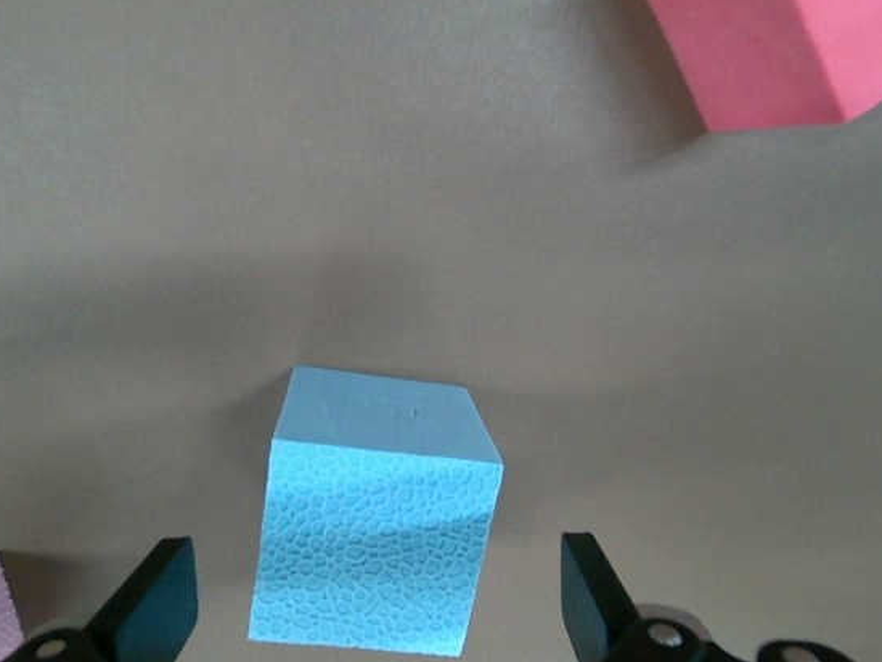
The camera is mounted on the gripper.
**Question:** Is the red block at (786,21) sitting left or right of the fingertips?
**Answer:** That's right.

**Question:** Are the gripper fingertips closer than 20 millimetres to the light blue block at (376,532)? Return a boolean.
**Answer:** True

